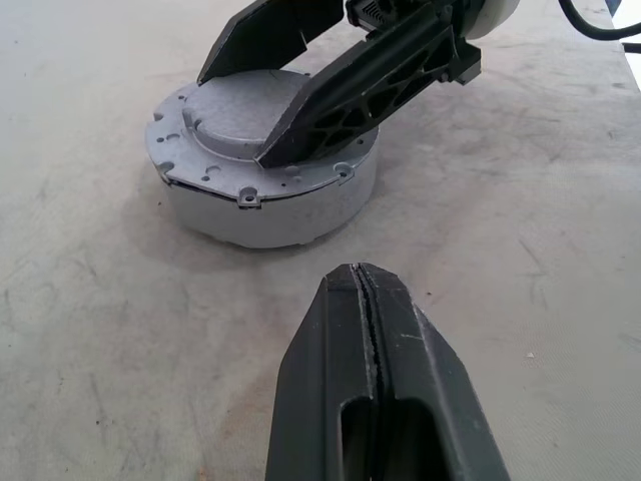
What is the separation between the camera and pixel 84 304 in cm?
13.9

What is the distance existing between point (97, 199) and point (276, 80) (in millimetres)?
95

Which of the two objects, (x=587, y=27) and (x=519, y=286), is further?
(x=587, y=27)

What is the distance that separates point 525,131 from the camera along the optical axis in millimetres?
204

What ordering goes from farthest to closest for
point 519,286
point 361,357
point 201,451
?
point 519,286
point 201,451
point 361,357

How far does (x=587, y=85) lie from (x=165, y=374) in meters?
0.264

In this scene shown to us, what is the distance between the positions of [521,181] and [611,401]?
0.099 meters

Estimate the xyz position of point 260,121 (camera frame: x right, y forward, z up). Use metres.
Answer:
(-0.023, 0.145, 0.044)

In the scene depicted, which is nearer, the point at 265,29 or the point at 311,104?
the point at 311,104

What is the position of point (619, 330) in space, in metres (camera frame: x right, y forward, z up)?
(0.097, 0.129, -0.029)

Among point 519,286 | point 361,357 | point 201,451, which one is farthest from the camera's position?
point 519,286

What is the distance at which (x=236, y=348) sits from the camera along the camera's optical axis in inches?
4.92

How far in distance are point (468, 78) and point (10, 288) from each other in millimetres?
188

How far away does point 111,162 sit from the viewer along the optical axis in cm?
19.1

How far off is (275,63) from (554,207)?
0.138 m

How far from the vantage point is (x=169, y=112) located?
15.8 cm

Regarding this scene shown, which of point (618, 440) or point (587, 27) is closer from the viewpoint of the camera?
point (618, 440)

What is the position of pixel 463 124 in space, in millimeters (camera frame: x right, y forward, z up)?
(73, 209, 62)

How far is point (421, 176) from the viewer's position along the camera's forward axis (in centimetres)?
18.3

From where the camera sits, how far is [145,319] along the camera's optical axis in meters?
0.134

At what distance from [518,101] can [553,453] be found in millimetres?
185

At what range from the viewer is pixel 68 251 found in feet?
0.513

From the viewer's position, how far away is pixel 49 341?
0.130 metres
